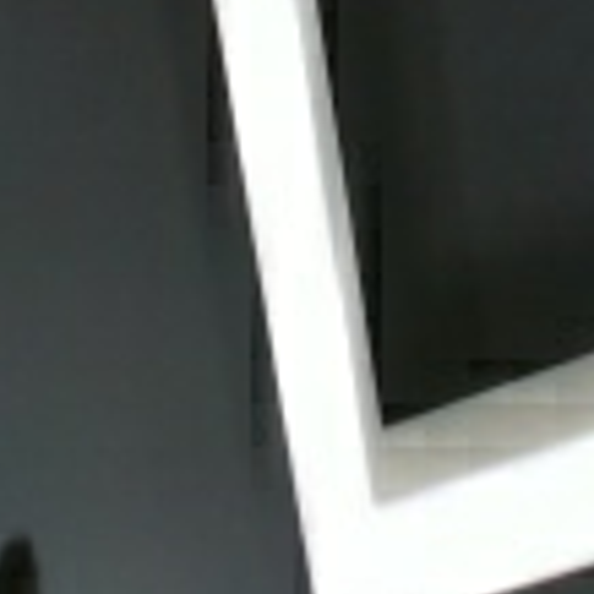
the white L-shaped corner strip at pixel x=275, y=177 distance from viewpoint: 8.7 in
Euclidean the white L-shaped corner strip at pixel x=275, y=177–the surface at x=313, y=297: 0.8 in
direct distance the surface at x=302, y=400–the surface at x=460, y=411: 2.0 in
